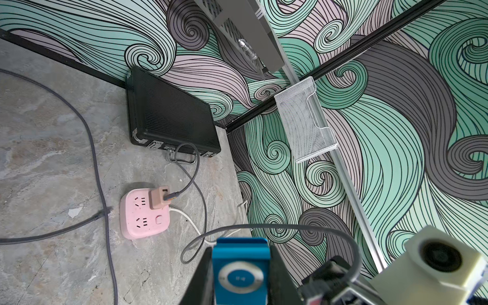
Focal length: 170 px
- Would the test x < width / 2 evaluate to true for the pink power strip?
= yes
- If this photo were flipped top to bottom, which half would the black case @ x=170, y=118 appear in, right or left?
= left
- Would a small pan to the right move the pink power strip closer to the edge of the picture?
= yes
